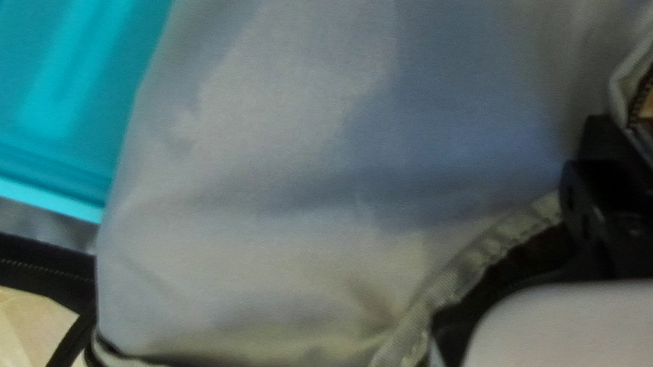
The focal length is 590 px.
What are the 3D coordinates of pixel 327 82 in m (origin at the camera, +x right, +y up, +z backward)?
(0.000, 0.026, -0.151)

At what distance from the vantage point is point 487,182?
0.517 feet

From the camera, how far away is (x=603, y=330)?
0.234ft

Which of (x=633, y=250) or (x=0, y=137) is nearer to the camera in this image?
(x=633, y=250)

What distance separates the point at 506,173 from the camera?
15.6 centimetres

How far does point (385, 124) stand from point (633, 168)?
62mm

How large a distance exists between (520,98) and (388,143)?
3.7cm

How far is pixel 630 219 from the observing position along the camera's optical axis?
111 mm

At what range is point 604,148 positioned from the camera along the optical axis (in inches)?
5.30

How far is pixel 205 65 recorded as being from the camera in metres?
0.151

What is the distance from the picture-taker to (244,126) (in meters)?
0.153

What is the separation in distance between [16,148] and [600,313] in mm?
179

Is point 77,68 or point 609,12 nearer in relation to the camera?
point 609,12

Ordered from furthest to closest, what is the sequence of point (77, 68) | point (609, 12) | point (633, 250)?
1. point (77, 68)
2. point (609, 12)
3. point (633, 250)

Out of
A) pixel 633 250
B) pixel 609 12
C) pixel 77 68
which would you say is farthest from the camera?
pixel 77 68

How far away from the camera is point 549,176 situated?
0.155 metres

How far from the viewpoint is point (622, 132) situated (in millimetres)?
132

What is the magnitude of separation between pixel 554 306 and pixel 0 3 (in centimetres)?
17.2

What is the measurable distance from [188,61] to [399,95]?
5.4 cm

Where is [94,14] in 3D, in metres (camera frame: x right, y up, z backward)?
(-0.069, 0.051, -0.183)

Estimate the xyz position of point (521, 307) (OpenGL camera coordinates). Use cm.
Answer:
(2.6, -1.7, -7.7)

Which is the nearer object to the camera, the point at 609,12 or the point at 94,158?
the point at 609,12

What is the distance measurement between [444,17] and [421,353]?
0.296 ft
